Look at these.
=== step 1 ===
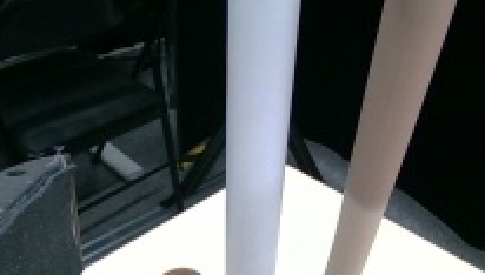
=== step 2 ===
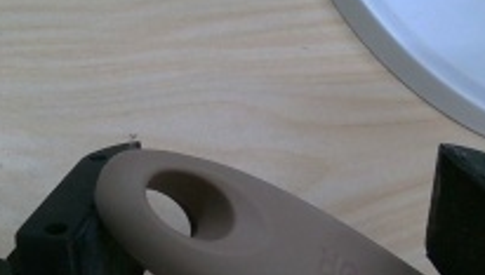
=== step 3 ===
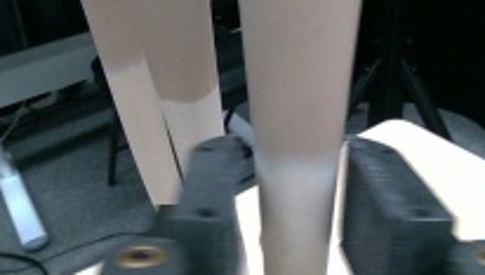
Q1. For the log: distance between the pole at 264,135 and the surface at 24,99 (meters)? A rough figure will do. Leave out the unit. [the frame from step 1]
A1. 1.2

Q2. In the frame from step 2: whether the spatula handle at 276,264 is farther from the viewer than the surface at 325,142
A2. No.

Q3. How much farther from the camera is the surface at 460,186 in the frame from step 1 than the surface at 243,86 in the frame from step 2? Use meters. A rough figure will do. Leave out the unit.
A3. 1.1

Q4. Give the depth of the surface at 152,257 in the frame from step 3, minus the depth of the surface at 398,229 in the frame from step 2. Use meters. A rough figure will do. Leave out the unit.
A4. -0.1

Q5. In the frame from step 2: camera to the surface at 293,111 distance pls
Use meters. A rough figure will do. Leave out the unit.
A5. 0.2

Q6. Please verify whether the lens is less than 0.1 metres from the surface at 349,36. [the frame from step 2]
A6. No.

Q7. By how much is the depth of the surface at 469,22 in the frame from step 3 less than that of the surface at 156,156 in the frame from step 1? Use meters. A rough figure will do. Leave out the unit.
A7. 0.5

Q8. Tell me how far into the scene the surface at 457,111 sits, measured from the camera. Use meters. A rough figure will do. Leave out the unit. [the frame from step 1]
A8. 1.3

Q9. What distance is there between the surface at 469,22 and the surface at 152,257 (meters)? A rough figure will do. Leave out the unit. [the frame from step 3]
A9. 1.4

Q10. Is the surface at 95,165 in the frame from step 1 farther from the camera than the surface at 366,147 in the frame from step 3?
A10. Yes.

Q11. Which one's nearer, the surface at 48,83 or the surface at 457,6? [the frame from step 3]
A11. surface at 457,6

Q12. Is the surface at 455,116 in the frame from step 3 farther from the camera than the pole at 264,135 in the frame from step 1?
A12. Yes.

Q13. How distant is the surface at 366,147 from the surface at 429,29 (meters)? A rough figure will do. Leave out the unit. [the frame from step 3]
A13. 1.5

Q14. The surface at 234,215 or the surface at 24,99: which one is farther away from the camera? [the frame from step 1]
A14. surface at 24,99

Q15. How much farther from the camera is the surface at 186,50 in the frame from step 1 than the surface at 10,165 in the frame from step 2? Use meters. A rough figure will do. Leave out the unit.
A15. 1.3

